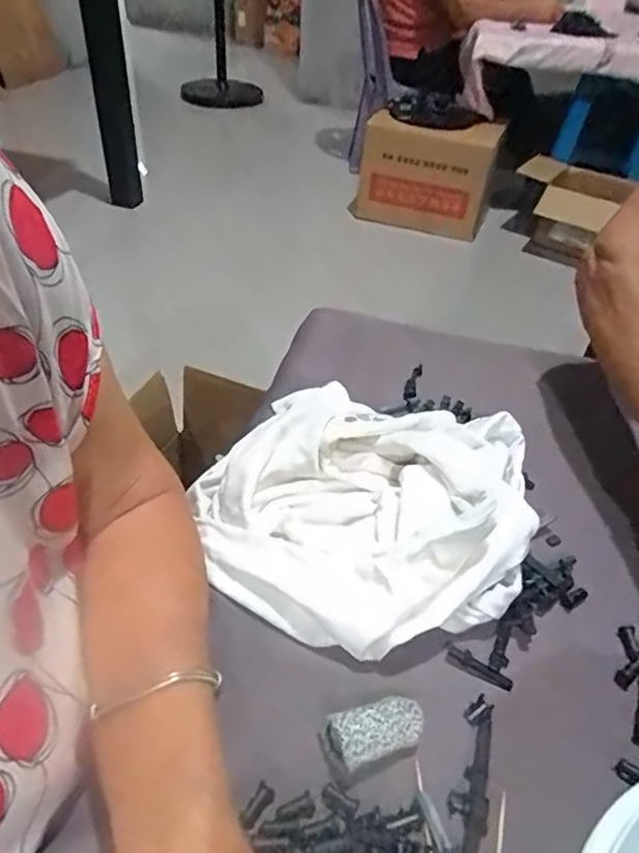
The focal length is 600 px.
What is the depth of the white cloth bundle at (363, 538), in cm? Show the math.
Edge pixels: (194, 516), (539, 518)
Real size ≈ 21.4 cm
Apparent size = √((539 − 194)² + (518 − 516)²) = 345 px
Distance = focal length × real size / apparent size = 600 × 21.4 / 345 = 37.2 cm
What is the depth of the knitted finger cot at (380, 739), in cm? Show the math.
Edge pixels: (327, 748), (423, 716)
Real size ≈ 4.8 cm
Apparent size = √((423 − 327)² + (748 − 716)²) = 101 px
Distance = focal length × real size / apparent size = 600 × 4.8 / 101 = 28.5 cm
